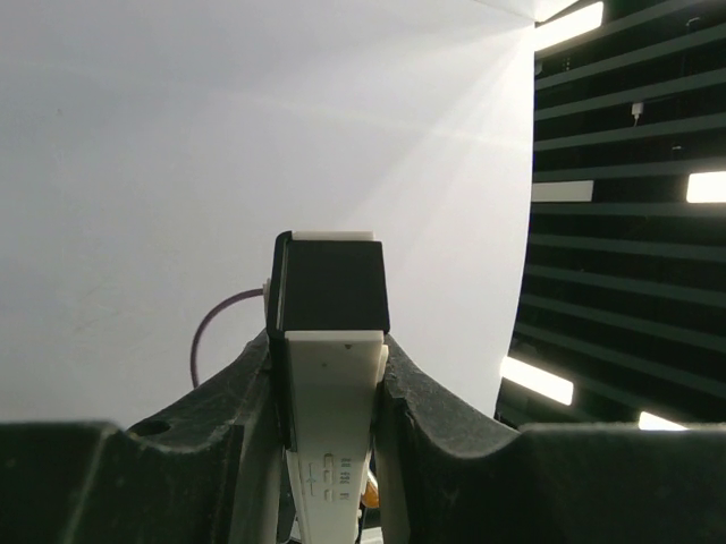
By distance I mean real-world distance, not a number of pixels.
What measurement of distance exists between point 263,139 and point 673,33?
196.7 centimetres

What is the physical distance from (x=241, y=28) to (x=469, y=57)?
1.312 ft

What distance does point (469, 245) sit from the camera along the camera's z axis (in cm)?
92.6

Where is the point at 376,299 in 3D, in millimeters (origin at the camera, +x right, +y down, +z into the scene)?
(2, 5, 97)

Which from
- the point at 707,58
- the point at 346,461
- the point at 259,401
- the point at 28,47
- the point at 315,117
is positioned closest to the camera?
the point at 259,401

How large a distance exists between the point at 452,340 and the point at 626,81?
184.7 centimetres

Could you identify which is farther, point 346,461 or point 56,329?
point 56,329

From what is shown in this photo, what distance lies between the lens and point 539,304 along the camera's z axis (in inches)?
100.83

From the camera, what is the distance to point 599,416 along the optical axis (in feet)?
7.32

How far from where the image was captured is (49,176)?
638mm

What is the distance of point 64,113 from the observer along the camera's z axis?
638mm

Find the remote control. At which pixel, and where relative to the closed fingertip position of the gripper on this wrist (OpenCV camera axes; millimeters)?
(331,397), offset (4, 7, -46)

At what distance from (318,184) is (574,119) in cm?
199.6

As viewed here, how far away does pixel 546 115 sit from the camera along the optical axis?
250.0 cm

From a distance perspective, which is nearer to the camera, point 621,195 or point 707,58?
point 707,58

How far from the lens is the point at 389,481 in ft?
0.32

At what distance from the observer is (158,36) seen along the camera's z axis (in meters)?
0.68

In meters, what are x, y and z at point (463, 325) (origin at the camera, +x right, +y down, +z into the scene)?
(0.189, 0.102, 0.940)

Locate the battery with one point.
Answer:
[370,490]
